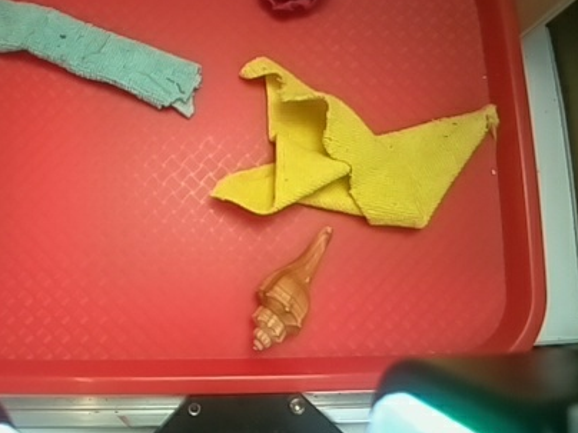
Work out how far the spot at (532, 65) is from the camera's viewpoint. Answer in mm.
374 millimeters.

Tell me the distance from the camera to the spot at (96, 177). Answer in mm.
285 millimeters.

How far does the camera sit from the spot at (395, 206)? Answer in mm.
300 millimeters.

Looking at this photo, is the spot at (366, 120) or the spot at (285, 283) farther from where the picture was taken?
The spot at (366, 120).

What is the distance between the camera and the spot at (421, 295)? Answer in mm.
311 millimeters.

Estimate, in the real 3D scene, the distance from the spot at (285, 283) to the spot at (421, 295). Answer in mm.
93 millimeters.

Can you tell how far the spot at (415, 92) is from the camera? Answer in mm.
335 millimeters.

